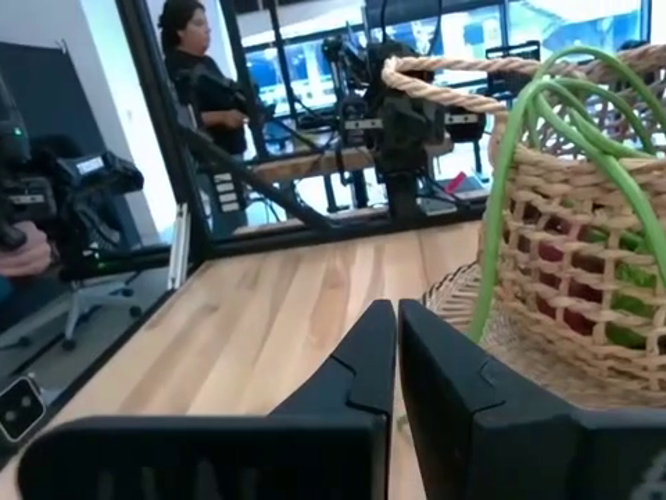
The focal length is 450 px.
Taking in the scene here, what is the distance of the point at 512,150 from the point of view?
0.261m

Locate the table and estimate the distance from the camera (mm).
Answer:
(280, 320), 535 mm

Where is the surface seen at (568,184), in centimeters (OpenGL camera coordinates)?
(12.9, 3.6, -23.9)

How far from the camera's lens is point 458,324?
0.444 m

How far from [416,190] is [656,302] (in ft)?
1.732

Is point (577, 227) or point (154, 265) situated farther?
point (154, 265)

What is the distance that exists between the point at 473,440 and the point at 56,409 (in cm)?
50.7

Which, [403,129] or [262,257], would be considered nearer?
[403,129]

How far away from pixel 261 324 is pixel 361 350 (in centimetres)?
47.0

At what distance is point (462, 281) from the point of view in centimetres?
52.4

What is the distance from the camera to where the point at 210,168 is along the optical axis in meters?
0.733

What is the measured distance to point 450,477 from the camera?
71 millimetres

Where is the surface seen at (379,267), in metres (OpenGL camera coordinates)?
(0.064, -0.024, -0.617)

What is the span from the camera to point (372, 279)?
0.587m

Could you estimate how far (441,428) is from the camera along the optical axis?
0.075 metres

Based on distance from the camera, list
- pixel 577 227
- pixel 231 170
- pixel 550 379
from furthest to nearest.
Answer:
pixel 231 170
pixel 550 379
pixel 577 227

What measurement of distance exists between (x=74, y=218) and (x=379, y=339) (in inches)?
33.36

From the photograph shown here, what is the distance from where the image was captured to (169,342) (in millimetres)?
541
